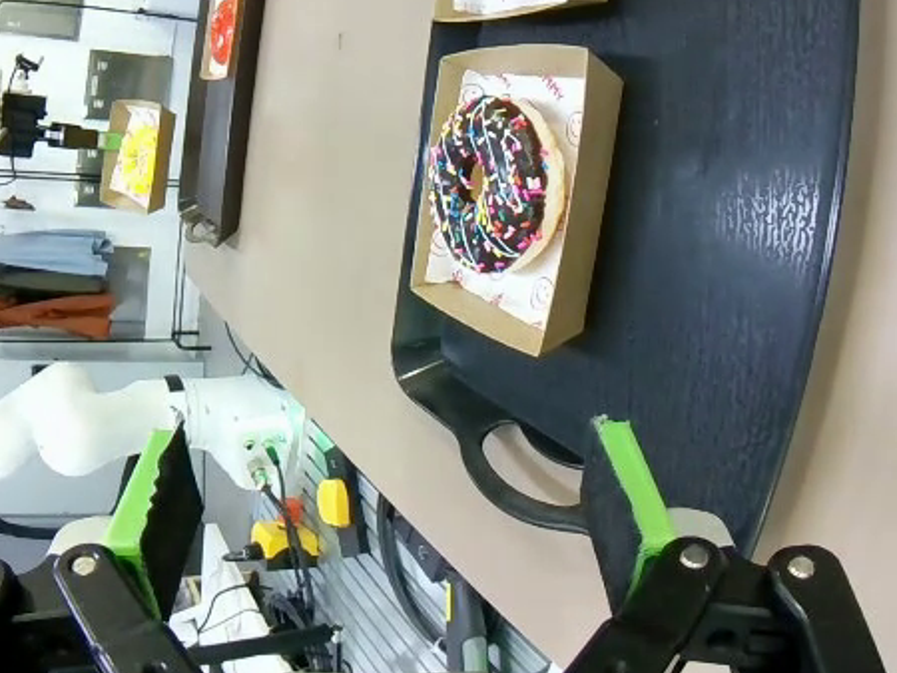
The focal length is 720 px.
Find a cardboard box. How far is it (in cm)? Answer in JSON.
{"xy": [523, 60], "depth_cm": 35.3}
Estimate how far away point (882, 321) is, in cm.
21.2
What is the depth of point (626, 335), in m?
0.321
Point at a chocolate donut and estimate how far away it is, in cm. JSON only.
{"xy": [501, 225], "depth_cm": 35.4}
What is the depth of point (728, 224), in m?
0.273
